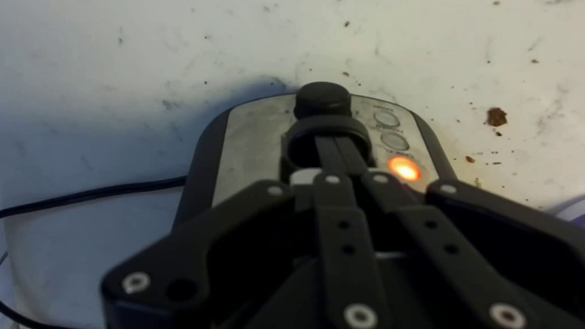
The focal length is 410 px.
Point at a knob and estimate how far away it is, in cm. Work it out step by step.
Location: (322, 100)
Endpoints: (295, 101), (350, 98)
Size in pixels = √((350 - 295)² + (101 - 98)²) = 55 px
Physical size ≈ 2.7 cm
Depth = focal length · physical size / size in pixels = 410 · 2.7 / 55 = 20.1 cm
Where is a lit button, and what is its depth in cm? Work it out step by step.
Location: (405, 168)
Endpoints: (391, 158), (419, 179)
Size in pixels = √((419 - 391)² + (179 - 158)²) = 35 px
Physical size ≈ 1.5 cm
Depth = focal length · physical size / size in pixels = 410 · 1.5 / 35 = 17.6 cm
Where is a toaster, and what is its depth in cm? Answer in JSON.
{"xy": [253, 144], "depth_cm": 20.2}
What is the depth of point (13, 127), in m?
0.28
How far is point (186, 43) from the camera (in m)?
0.25
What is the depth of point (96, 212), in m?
0.32
